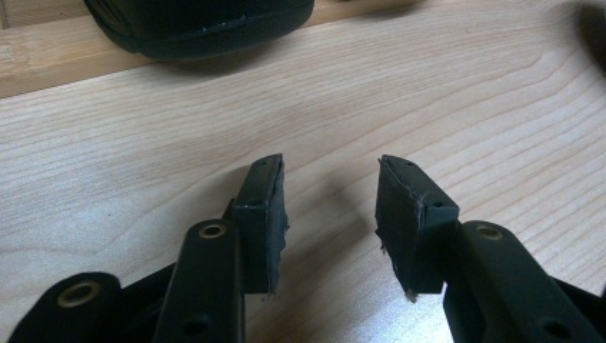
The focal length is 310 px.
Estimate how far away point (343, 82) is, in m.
0.14
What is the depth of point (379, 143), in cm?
12.8
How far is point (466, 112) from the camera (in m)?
0.14
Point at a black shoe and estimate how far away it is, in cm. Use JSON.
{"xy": [200, 23], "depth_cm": 9.4}
